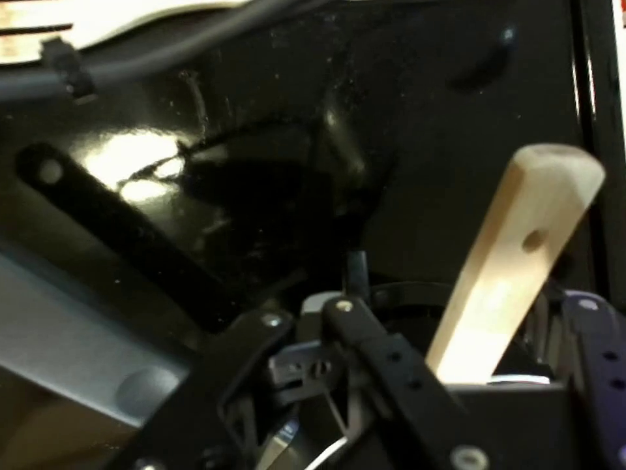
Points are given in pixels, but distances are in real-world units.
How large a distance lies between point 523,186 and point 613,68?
0.715ft

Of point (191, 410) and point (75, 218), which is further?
point (75, 218)

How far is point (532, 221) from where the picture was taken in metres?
0.122

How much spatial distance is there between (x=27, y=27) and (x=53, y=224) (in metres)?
0.086

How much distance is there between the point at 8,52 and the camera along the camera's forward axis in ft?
0.706

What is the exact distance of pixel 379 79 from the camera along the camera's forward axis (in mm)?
254

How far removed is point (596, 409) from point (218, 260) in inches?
7.90

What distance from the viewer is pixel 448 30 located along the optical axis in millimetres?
257

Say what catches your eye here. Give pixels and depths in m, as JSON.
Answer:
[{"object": "cooking stick", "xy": [514, 261], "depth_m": 0.130}]

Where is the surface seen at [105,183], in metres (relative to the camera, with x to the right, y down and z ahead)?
(-0.098, -0.024, 0.238)

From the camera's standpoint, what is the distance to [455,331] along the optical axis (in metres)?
0.145

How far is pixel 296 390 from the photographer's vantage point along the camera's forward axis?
0.119 m

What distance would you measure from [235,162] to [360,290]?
13.0cm

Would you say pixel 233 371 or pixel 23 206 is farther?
pixel 23 206

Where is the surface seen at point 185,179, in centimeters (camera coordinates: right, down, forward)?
(-6.3, -2.8, 24.4)

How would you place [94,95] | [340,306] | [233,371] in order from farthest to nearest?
[94,95]
[340,306]
[233,371]

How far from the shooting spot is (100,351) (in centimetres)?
15.0

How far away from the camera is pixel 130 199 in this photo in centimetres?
24.1
